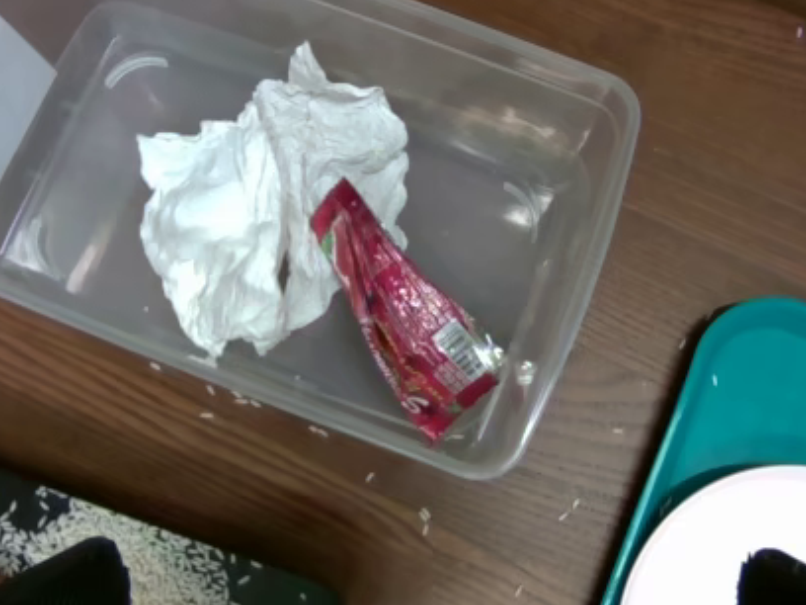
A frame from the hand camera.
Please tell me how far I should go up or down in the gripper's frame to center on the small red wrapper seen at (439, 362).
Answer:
3.4 inches down
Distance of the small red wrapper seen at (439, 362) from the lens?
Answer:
about 13.5 inches
